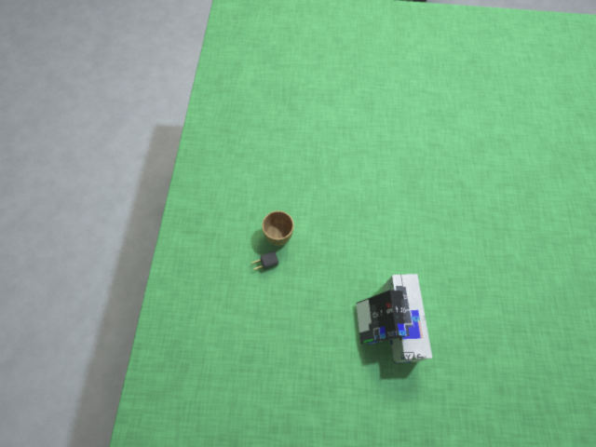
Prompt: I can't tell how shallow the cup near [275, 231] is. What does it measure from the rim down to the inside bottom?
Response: 4 centimeters

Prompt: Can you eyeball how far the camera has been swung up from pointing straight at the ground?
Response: 25 deg

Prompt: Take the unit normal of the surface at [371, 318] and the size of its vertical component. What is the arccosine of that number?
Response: 65 deg

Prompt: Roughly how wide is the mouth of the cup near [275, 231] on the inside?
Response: 5 centimeters

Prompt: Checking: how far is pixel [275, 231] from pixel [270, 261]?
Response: 7 centimeters

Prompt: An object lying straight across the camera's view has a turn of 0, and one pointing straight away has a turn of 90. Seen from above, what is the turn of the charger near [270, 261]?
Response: 21 deg

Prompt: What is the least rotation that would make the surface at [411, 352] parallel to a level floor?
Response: 0 deg

